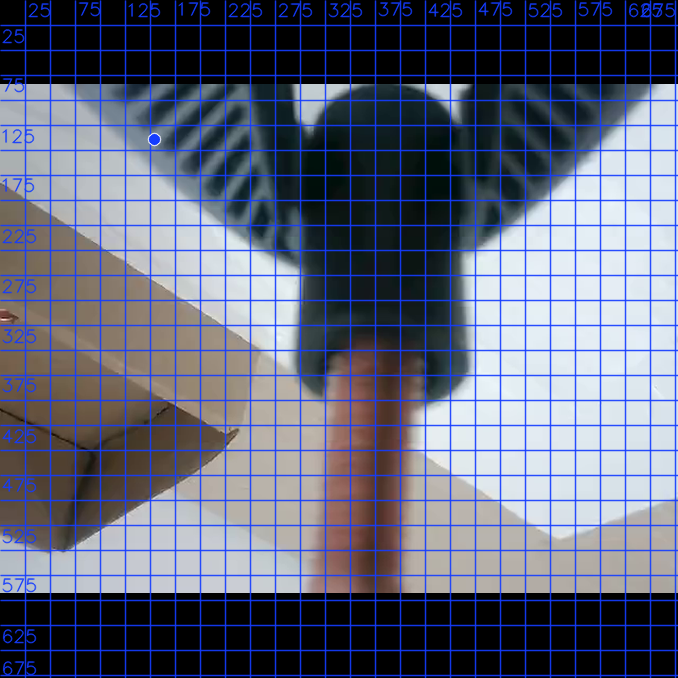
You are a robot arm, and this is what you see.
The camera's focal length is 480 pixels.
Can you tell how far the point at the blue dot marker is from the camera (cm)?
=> 9.6 centimeters
